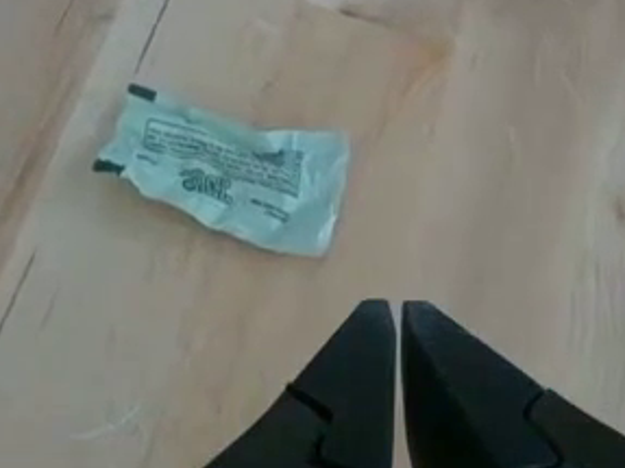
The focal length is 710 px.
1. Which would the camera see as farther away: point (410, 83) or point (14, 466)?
Point (410, 83) is deeper.
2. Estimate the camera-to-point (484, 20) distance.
Estimated at 19.6 cm.
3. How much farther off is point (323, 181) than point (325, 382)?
Point (323, 181) sits 9.5 cm further back.
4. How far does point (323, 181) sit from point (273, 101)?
~2.7 cm
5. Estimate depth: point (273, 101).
18.4 cm from the camera.
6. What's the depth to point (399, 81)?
Depth: 18.8 cm.
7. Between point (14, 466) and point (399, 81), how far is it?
Close to 12.9 cm.
